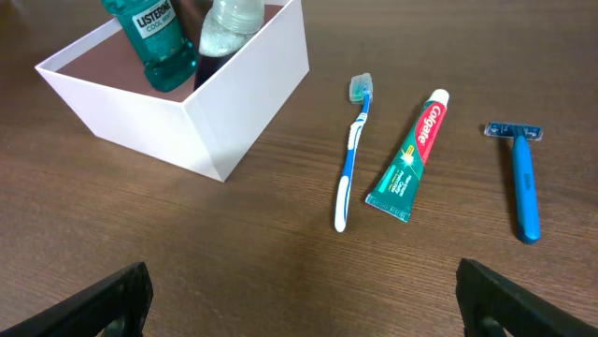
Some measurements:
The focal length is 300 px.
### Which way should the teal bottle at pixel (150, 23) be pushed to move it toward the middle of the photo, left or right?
right

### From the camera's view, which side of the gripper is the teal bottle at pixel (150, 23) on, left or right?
left

